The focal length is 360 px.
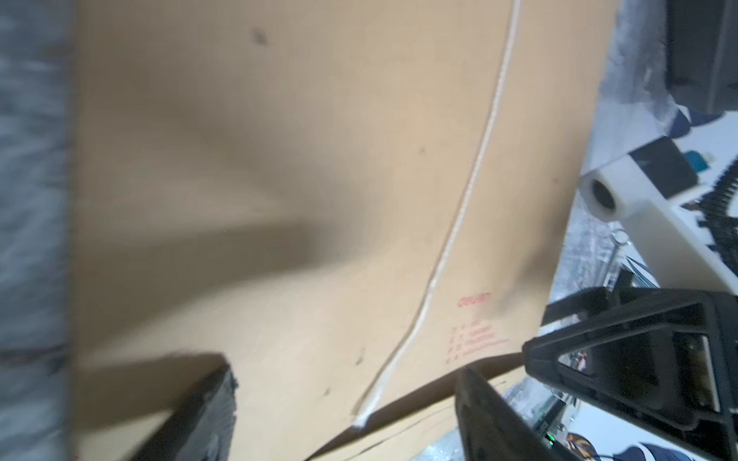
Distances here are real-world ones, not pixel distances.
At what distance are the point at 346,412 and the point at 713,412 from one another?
18.2 centimetres

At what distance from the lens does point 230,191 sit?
2.78 inches

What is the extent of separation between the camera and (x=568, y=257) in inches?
12.11

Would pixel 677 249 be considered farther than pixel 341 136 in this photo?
Yes

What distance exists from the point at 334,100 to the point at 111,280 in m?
0.056

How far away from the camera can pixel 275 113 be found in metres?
0.070

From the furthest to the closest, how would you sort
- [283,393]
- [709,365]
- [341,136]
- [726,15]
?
[726,15] > [709,365] > [283,393] > [341,136]

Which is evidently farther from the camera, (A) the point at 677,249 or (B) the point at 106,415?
(A) the point at 677,249

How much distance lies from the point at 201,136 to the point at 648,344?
24.7cm

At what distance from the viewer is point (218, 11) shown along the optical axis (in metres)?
0.056

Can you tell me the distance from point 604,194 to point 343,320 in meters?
0.219

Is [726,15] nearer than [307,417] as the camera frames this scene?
No

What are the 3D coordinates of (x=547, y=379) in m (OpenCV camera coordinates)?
(0.104, 0.081, 0.230)

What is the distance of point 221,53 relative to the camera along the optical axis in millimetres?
59

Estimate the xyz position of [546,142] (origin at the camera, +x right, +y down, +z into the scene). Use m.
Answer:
(0.084, -0.041, 0.174)

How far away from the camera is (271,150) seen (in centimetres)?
7.4

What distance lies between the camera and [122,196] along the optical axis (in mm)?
57

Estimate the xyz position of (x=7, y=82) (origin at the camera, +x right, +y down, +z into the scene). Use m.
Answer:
(-0.048, -0.018, 0.042)

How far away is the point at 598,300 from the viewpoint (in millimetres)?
264

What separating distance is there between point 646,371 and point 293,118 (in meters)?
0.235

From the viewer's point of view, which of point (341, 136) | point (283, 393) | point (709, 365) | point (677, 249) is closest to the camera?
point (341, 136)

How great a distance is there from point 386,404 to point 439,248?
0.221ft

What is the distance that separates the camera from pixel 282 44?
0.215 feet
